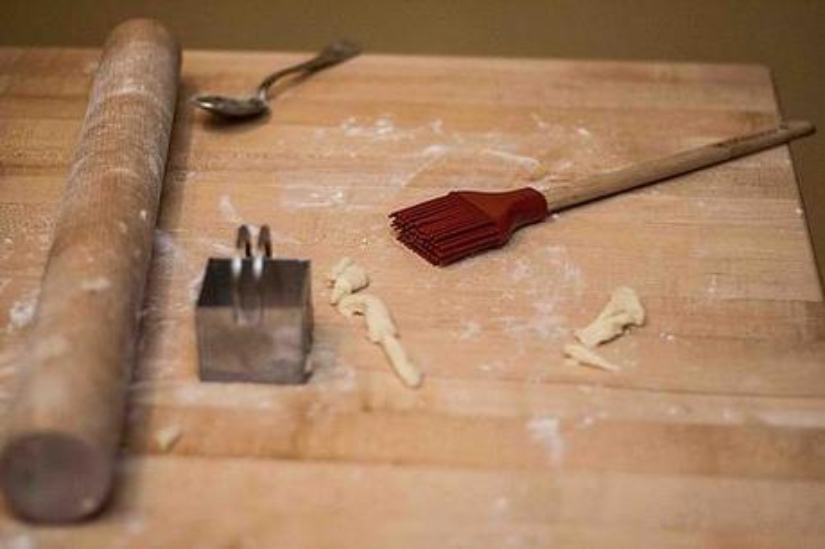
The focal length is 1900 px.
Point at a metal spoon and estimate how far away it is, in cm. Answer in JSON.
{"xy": [264, 87], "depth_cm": 112.9}
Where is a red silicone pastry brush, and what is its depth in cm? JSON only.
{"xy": [526, 207], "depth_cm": 101.3}
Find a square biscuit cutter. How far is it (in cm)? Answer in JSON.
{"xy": [255, 314], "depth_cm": 89.1}
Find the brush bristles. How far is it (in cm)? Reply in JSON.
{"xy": [445, 230], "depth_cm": 99.2}
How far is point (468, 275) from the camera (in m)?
0.983
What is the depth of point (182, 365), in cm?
92.4
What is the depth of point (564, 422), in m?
0.902
